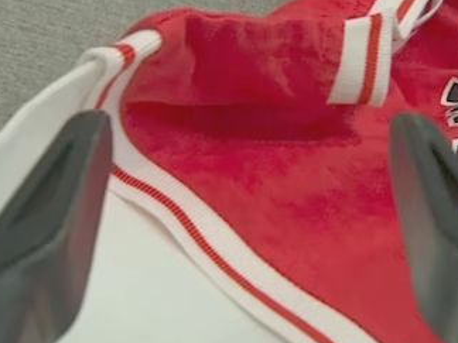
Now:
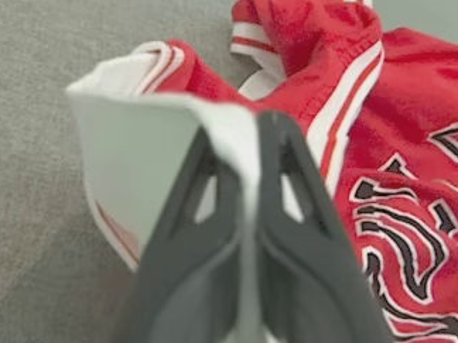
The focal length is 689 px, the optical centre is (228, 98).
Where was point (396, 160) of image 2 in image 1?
out of view
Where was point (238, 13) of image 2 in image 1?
out of view
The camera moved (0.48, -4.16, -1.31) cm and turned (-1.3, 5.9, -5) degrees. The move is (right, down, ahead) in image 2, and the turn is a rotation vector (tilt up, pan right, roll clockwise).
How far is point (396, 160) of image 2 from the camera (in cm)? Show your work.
In image 1: out of view, so can't triangulate
Depth ≈ 30.3 cm
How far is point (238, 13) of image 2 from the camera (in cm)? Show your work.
In image 1: out of view, so can't triangulate
Depth ≈ 31.8 cm
